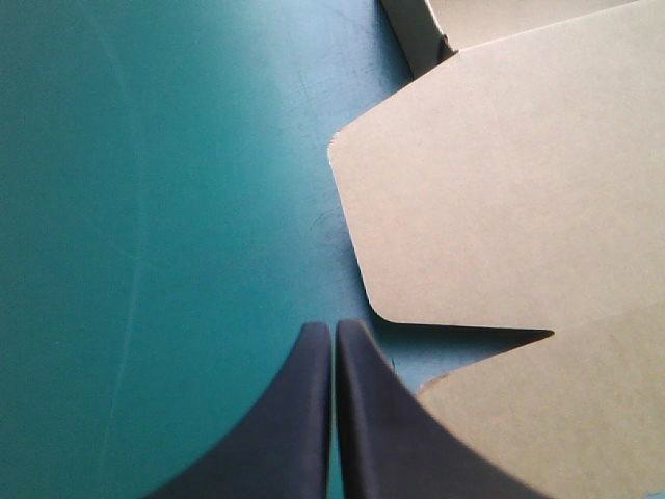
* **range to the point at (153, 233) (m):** 0.410
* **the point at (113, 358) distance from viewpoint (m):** 0.367
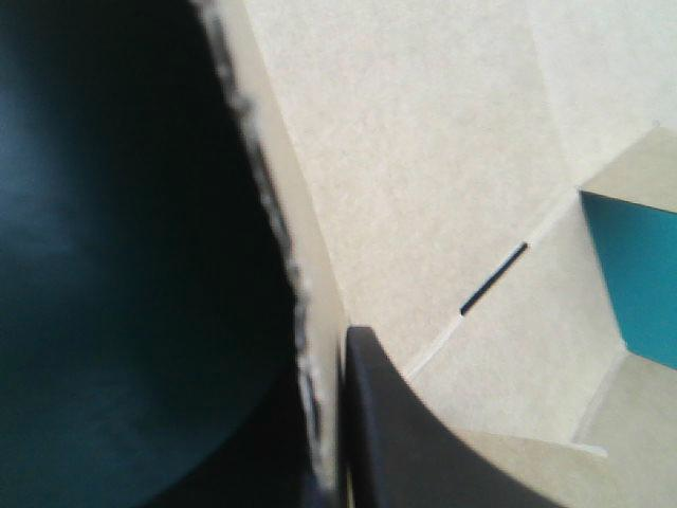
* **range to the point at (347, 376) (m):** 0.102
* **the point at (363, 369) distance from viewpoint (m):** 0.094
